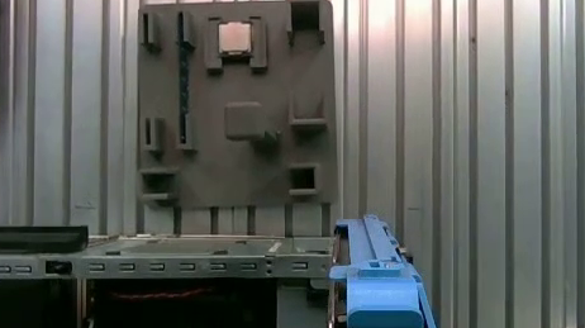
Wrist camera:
Q1. For my lab report, what is the width of the grey moulded parts tray seen at (237, 76) in cm? Just the number.
A1. 21

